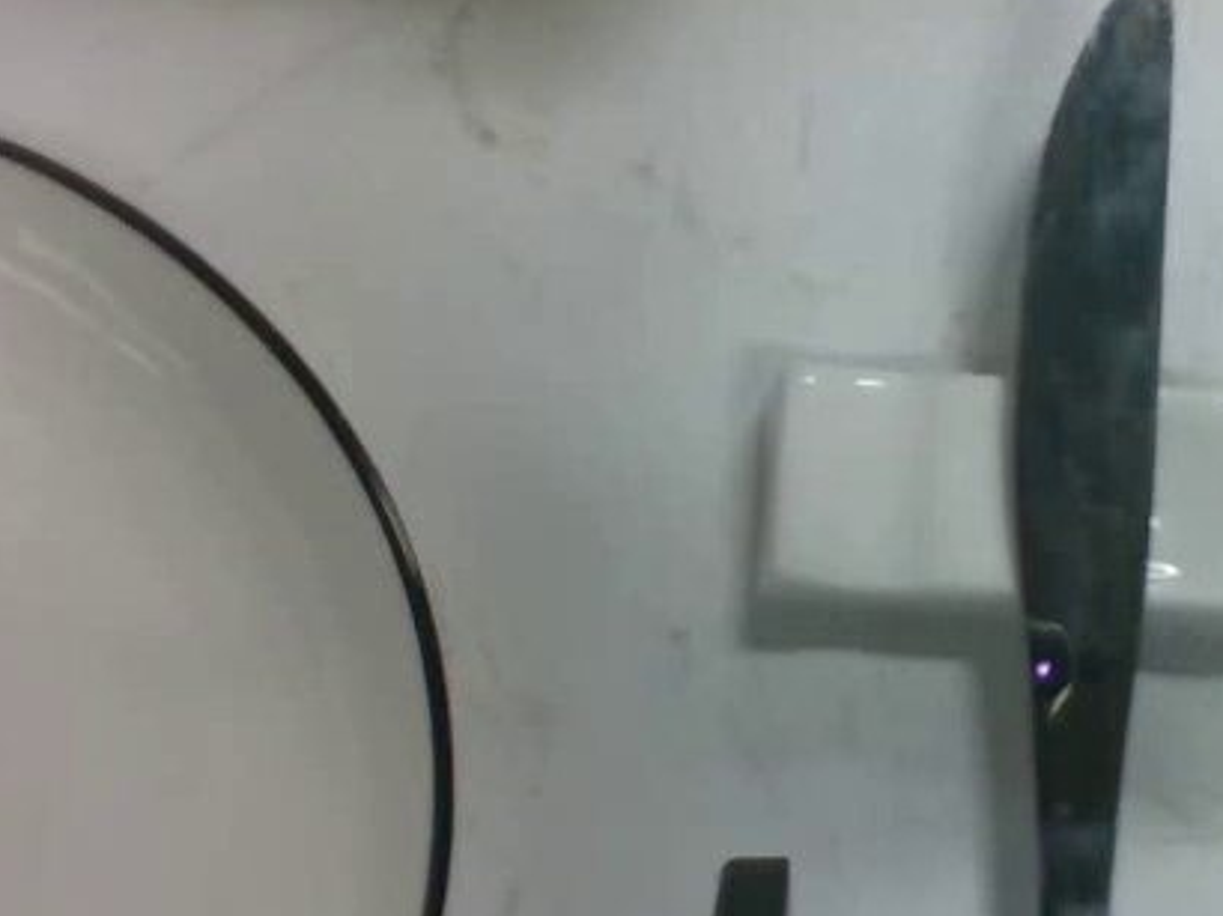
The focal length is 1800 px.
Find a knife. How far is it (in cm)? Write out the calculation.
Position in the image: (1093, 273)
Endpoints: (1021, 581), (1143, 587)
Apparent size = √((1143 - 1021)² + (587 - 581)²) = 122 px
Real size ≈ 1.6 cm
Distance from the camera = focal length × real size / apparent size = 1800 × 1.6 / 122 = 23.6 cm
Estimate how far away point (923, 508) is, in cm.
23.6
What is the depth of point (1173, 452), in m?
0.238
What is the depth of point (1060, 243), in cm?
23.9
